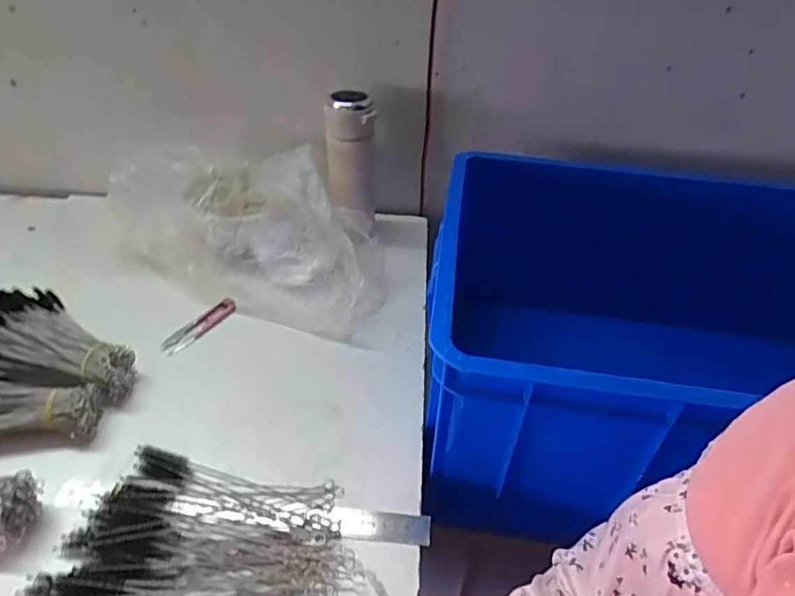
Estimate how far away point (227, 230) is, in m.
0.634
